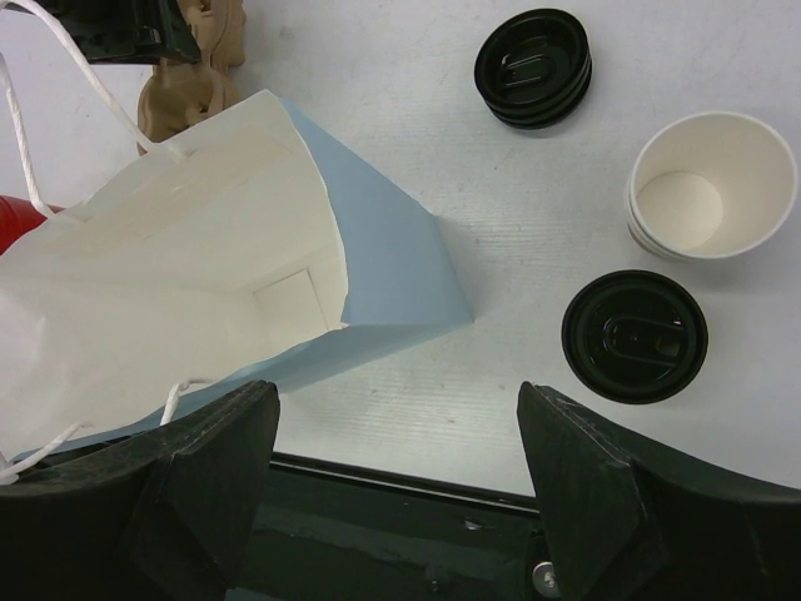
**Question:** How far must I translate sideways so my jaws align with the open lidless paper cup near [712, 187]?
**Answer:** right 237 millimeters

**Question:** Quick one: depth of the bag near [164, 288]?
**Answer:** 392 millimeters

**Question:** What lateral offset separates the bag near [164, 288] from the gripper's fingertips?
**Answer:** left 184 millimeters

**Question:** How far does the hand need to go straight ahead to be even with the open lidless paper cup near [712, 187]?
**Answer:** 216 millimeters

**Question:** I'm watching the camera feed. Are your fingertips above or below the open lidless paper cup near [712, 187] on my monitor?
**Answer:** below

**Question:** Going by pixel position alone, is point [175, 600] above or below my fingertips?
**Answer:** below

